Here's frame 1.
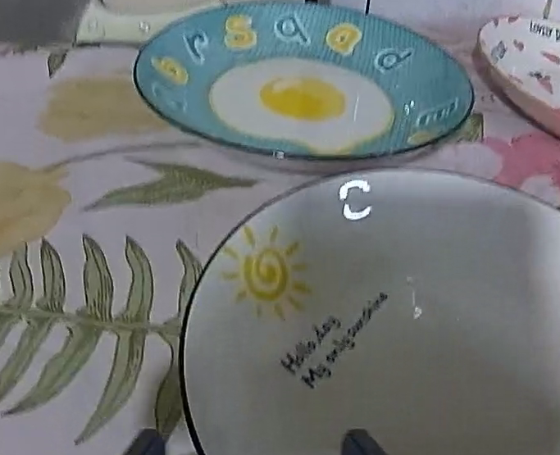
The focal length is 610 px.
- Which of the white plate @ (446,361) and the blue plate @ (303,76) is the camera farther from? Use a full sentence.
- Of the pair the white plate @ (446,361) and the blue plate @ (303,76), the one farther out is the blue plate.
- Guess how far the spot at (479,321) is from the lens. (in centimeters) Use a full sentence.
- The spot at (479,321) is at a depth of 25.1 cm.
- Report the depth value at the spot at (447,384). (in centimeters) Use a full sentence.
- Along the camera's viewing axis, the spot at (447,384) is 23.0 cm out.
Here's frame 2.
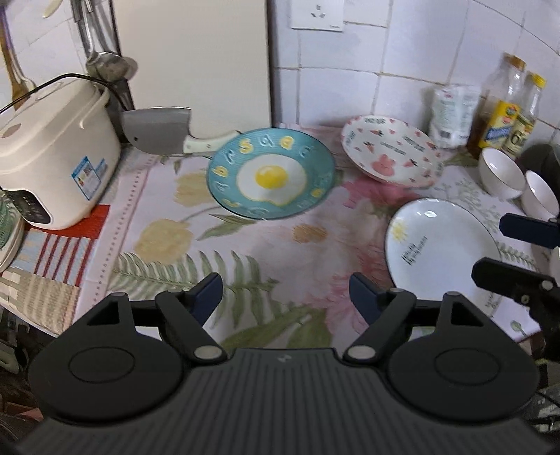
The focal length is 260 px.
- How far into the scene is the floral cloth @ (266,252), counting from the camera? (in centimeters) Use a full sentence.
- The floral cloth @ (266,252) lies at roughly 34.6 cm from the camera.
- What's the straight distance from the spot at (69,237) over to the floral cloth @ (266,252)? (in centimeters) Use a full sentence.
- Taking depth into account, the spot at (69,237) and the floral cloth @ (266,252) are 36.7 cm apart.
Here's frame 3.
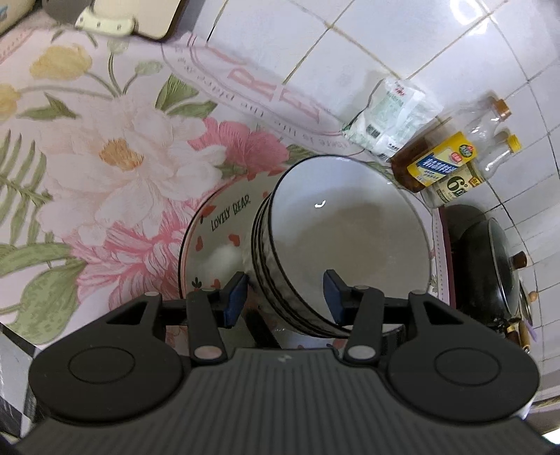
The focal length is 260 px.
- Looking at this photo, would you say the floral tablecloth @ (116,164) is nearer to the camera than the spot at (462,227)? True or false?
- True.
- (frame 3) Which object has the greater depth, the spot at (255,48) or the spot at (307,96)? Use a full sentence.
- Out of the spot at (255,48) and the spot at (307,96), the one further from the camera is the spot at (307,96).
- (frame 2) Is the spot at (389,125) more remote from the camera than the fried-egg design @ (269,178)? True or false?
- True.
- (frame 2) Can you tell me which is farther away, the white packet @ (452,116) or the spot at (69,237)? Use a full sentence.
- Of the white packet @ (452,116) and the spot at (69,237), the one with the larger depth is the white packet @ (452,116).
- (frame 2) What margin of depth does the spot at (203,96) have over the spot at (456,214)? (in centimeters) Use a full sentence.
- Relative to the camera, the spot at (203,96) is deeper than the spot at (456,214) by 7.3 cm.
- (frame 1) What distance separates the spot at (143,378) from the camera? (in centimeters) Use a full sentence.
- The spot at (143,378) sits 22.3 cm from the camera.
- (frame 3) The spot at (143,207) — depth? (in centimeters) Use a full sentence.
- Along the camera's viewing axis, the spot at (143,207) is 20.9 cm out.
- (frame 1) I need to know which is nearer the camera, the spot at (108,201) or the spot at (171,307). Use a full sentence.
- Looking at the spot at (108,201) and the spot at (171,307), what sits nearer the lens is the spot at (171,307).
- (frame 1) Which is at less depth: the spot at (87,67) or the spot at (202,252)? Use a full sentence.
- Out of the spot at (87,67) and the spot at (202,252), closest to the camera is the spot at (202,252).
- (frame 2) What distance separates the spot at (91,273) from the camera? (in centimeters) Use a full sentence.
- The spot at (91,273) is at a depth of 31.9 cm.
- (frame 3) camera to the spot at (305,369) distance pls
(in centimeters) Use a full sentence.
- The spot at (305,369) sits 5.4 cm from the camera.
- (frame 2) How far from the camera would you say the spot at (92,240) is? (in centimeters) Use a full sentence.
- The range from the camera to the spot at (92,240) is 35.5 cm.
